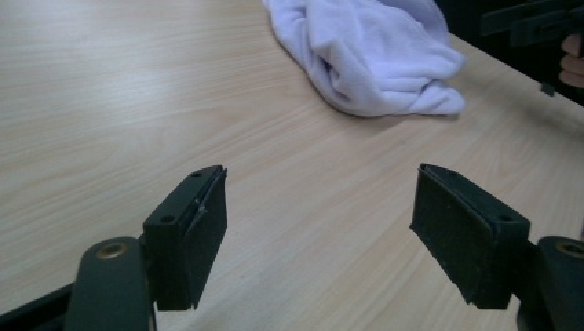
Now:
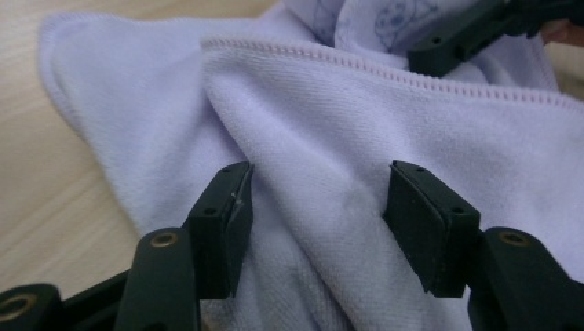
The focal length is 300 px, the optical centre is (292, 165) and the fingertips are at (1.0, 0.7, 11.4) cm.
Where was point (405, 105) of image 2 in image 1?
[444, 106]
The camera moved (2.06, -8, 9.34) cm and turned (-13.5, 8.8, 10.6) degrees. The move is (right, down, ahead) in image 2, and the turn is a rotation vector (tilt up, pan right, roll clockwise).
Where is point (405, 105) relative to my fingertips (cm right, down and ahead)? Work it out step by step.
Same point in image 1: (444, 106)
Lens distortion: small
Corrected for the turn = (444, 106) rotated by (13.5, -8.8, -10.6) degrees = (380, 10)
Shift in y = 10 - 105 = -95 px
Pixels from centre = 10 - 165 = -155 px
Depth = (focal length × move down - pixels from centre × move ahead) / shift = (300 × (-8) - (-155) × 9.34) / (-95) = (-2400 - (-1447.7)) / (-95) = -952.3 / (-95) = 10.0 cm
Right of the camera = (x - centre x) × depth / focal length = (405 - 292) × 10.0 / 300 = 3.8 cm
Down from the camera = (y - centre y) × depth / focal length = (105 - 165) × 10.0 / 300 = -2.0 cm
From the fingertips = (right, down, depth) - fingertips = (3.8, -2.0, 10.0) - (1.0, 0.7, 11.4) = (2.8, -2.7, -1.4) cm
Is that point where the fingertips would close? no
